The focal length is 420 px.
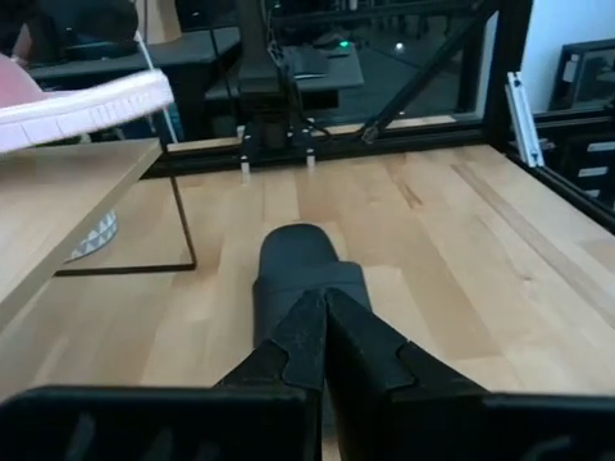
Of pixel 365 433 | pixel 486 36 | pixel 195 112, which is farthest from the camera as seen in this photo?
pixel 195 112

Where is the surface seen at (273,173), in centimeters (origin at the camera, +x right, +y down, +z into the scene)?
(-5.6, -9.3, 67.4)

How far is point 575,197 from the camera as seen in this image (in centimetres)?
52.8

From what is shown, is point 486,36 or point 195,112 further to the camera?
point 195,112

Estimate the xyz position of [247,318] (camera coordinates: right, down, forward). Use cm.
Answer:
(-5.5, 8.0, 37.4)

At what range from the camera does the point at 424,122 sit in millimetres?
778

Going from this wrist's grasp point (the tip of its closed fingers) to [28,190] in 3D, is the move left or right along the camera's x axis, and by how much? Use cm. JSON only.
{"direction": "left", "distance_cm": 20.5}

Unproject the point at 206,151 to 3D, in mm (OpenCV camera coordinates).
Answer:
(-176, -137, 716)

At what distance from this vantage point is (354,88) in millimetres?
935

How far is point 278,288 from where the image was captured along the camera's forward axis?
314 mm

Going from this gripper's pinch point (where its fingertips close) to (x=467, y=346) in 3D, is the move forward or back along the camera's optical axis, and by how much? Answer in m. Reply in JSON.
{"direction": "forward", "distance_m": 0.218}

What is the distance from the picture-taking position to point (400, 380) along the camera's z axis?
61 mm

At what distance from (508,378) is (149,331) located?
0.961 ft

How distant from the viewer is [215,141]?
836 millimetres

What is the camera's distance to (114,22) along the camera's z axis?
0.27 m

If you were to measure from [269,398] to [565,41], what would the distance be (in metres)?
4.24

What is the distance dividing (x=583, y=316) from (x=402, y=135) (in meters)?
0.45

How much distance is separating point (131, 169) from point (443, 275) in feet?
0.98

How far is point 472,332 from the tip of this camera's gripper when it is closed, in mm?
273

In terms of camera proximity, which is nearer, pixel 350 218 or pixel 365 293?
pixel 365 293

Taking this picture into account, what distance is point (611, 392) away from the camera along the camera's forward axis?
0.938 ft

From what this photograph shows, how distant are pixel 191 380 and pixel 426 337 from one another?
18.9 cm

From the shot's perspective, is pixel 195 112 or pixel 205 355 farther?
pixel 195 112

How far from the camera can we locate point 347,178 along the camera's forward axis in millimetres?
632

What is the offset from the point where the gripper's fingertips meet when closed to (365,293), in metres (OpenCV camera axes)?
(0.038, 0.027, 0.200)

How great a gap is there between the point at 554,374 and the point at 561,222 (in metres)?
0.24

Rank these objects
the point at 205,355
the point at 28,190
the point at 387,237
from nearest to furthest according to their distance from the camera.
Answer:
the point at 28,190 → the point at 205,355 → the point at 387,237
